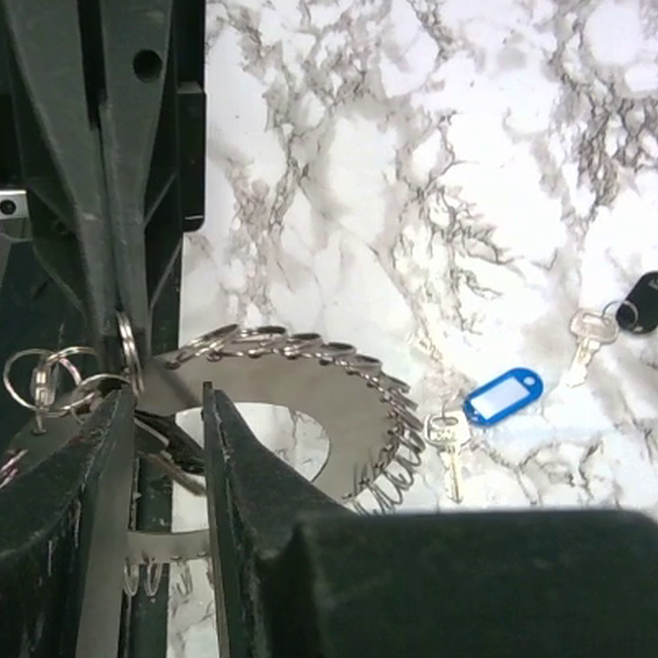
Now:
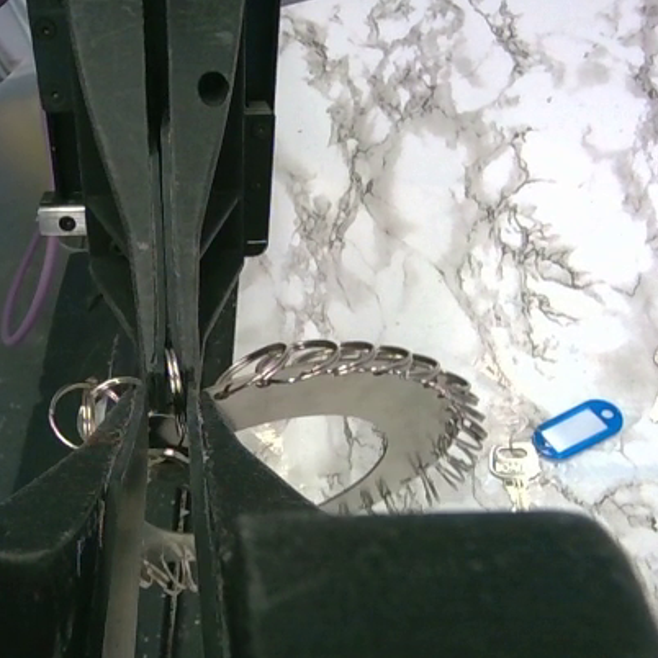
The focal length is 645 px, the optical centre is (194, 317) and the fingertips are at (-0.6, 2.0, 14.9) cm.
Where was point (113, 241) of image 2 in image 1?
[57, 219]
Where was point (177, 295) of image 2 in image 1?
[125, 261]
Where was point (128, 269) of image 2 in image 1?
[75, 242]
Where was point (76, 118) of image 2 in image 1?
[13, 100]
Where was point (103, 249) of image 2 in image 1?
[47, 231]
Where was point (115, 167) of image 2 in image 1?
[57, 143]
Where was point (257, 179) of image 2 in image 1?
[191, 155]
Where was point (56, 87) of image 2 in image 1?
out of view
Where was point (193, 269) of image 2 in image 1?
[139, 237]
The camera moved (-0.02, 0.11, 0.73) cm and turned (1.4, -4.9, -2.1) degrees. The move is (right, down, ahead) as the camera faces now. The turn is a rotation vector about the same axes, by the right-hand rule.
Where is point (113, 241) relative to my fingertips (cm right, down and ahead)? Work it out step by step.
Same point in image 1: (57, 219)
Lens distortion: small
Corrected for the turn = (57, 219) rotated by (-1.4, 4.9, 2.1) degrees = (117, 232)
Shift in y = 232 - 241 = -9 px, too small to triangulate
Estimated depth: about 20.3 cm
Right of the camera = (x - centre x) * depth / focal length = (113 - 194) * 20.3 / 645 = -2.5 cm
Down from the camera = (y - centre y) * depth / focal length = (241 - 317) * 20.3 / 645 = -2.4 cm
From the fingertips = (right, down, depth) - fingertips = (-2.5, -2.4, 20.3) - (-0.6, 2.0, 14.9) = (-1.9, -4.4, 5.4) cm
If I closed now, would that point be between the fingertips? no
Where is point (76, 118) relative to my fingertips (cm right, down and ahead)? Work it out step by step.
Same point in image 1: (13, 100)
Lens distortion: small
Corrected for the turn = (13, 100) rotated by (-1.4, 4.9, 2.1) degrees = (80, 116)
Shift in x = 80 - 76 = 4 px, too small to triangulate
Estimated depth: about 18.9 cm
Right of the camera = (x - centre x) * depth / focal length = (76 - 194) * 18.9 / 645 = -3.5 cm
Down from the camera = (y - centre y) * depth / focal length = (118 - 317) * 18.9 / 645 = -5.8 cm
From the fingertips = (right, down, depth) - fingertips = (-3.5, -5.8, 18.9) - (-0.6, 2.0, 14.9) = (-2.9, -7.8, 4.0) cm
If I closed now, would that point be between the fingertips? no
